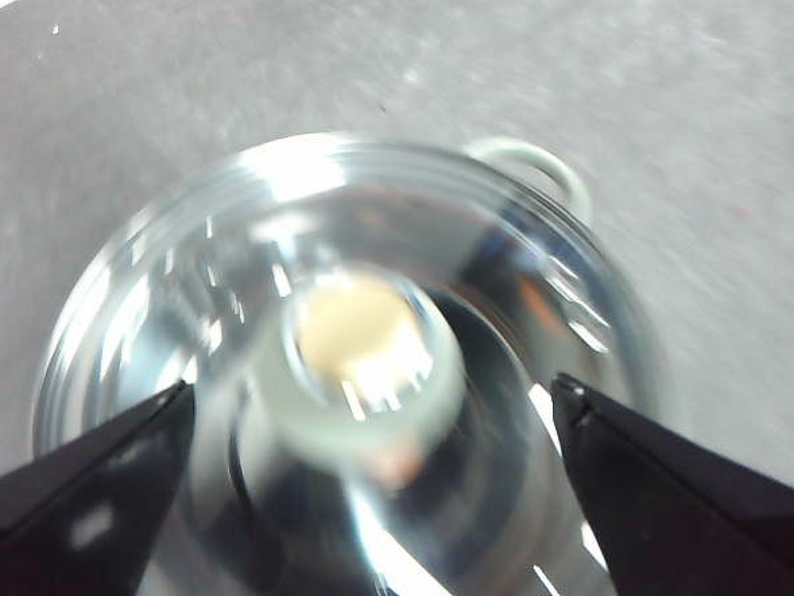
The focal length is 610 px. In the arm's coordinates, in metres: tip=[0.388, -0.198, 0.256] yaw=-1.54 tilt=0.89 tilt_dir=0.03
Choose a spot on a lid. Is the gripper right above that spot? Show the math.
Lid: at (337, 366)
Spot straight below the gripper: (375, 473)
Gap right in the picture ~ -0.011 m
Gap up in the picture ~ 0.024 m
Picture right, in the arm's axes = (cos(yaw), sin(yaw)) = (cos(-1.54), sin(-1.54)) = (0.031, -1.000)
Picture up, in the arm's axes = (-sin(yaw), cos(yaw)) = (1.000, 0.031)
Move = gap right * picture right + gap up * picture up = -0.011 * (0.031, -1.000) + 0.024 * (1.000, 0.031) = (0.024, 0.012) m
New position = tip + move = (0.388, -0.198) + (0.024, 0.012) = (0.412, -0.186) m
Length of the move = sqrt(0.024**2 + 0.012**2) = 0.027 m
Lined up (within 0.02 m)? 0.027 >= 0.02, so no
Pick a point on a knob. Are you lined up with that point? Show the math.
Knob: at (365, 356)
Spot straight below the gripper: (375, 473)
Gap right in the picture ~ -0.002 m
Gap up in the picture ~ 0.027 m
Picture right, in the arm's axes = (cos(yaw), sin(yaw)) = (cos(-1.54), sin(-1.54)) = (0.031, -1.000)
Picture up, in the arm's axes = (-sin(yaw), cos(yaw)) = (1.000, 0.031)
Move = gap right * picture right + gap up * picture up = -0.002 * (0.031, -1.000) + 0.027 * (1.000, 0.031) = (0.027, 0.003) m
New position = tip + move = (0.388, -0.198) + (0.027, 0.003) = (0.415, -0.195) m
Length of the move = sqrt(0.027**2 + 0.003**2) = 0.027 m
Lined up (within 0.02 m)? 0.027 >= 0.02, so no
